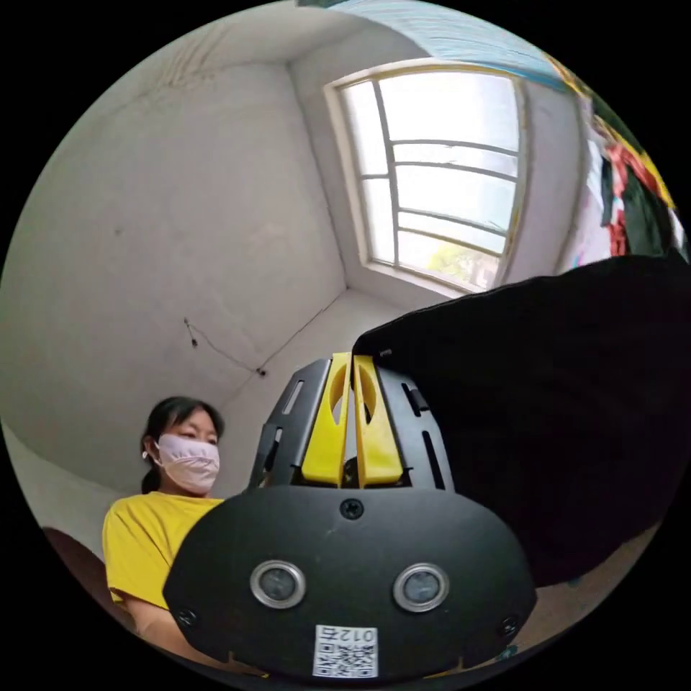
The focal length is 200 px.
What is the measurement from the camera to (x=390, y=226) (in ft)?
8.805

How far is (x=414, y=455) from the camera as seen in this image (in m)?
0.064

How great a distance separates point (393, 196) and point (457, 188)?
0.907 meters

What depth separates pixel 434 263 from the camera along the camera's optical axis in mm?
2656

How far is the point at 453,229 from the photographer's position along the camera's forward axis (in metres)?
2.045

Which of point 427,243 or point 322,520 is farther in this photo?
point 427,243

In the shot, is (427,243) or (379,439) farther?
(427,243)

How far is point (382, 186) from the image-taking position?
7.258ft

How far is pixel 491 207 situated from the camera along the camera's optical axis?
1.503 meters

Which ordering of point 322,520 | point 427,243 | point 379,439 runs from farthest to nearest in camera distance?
1. point 427,243
2. point 379,439
3. point 322,520

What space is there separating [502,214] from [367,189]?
1.853 meters

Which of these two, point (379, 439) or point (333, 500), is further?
point (379, 439)

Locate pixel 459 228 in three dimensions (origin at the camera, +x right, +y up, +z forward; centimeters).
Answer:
(136.8, 151.7, 198.5)

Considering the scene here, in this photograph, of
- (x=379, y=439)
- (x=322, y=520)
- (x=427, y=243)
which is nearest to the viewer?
(x=322, y=520)

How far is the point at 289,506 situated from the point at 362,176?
10.944ft

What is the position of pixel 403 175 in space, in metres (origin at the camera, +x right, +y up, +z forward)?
(0.690, 2.197, 1.885)

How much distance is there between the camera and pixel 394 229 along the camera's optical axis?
2.661 meters

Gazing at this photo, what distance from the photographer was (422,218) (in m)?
2.230

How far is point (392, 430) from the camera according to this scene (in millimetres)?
74

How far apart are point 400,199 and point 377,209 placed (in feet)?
1.499

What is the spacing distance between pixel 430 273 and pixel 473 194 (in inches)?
54.81

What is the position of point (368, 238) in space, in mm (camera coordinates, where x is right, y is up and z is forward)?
(345, 1929, 3111)

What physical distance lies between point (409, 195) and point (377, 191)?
1.659 feet
